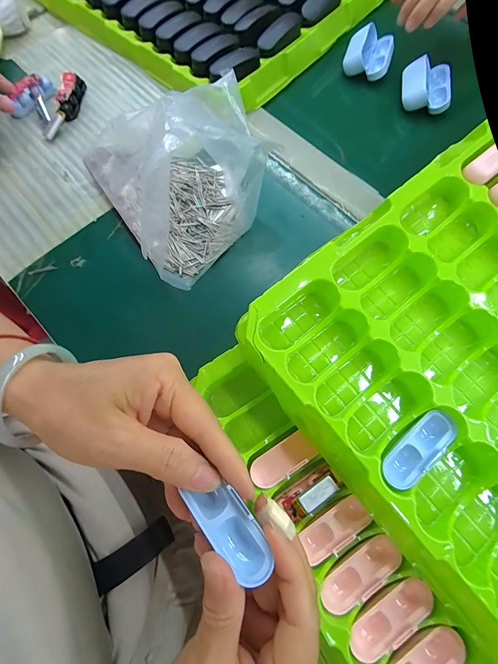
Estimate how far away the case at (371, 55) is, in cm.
40.3
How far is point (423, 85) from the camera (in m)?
0.371
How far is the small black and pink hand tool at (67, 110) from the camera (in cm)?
38.7
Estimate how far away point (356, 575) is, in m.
0.228
